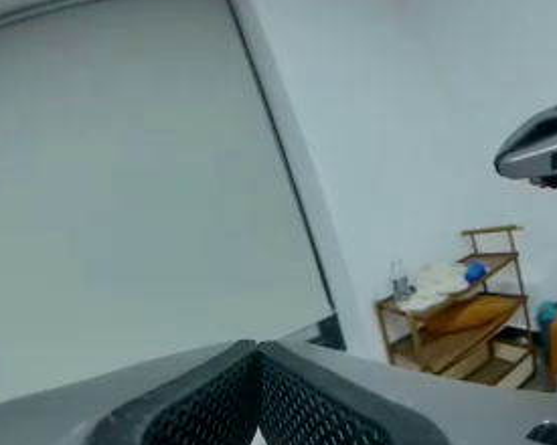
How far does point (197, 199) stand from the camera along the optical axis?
4.305ft

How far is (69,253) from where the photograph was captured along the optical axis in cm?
111.8

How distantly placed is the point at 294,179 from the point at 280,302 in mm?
590

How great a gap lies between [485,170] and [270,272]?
52.45 inches

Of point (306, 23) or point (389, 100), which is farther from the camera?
point (389, 100)

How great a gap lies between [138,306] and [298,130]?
1.023 metres

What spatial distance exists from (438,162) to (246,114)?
3.386 feet

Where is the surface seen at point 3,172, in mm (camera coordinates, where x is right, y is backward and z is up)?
(-1191, -1019, 194)

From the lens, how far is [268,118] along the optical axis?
1.444m

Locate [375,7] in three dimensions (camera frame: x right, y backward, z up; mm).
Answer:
(581, -1479, 1214)

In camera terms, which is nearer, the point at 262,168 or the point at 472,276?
the point at 472,276

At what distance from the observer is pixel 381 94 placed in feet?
4.688

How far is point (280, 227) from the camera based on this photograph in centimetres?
143.7

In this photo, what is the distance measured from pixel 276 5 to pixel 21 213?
1520mm

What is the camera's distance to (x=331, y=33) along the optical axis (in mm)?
1358

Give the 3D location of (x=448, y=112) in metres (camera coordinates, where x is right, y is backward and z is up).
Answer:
(0.986, -1.588, 0.612)

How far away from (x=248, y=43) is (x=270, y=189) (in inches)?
30.21

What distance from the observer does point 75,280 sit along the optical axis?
3.682ft

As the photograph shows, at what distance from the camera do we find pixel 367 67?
141.4 centimetres

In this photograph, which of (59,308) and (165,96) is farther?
(165,96)

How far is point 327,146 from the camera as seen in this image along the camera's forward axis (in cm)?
130.2
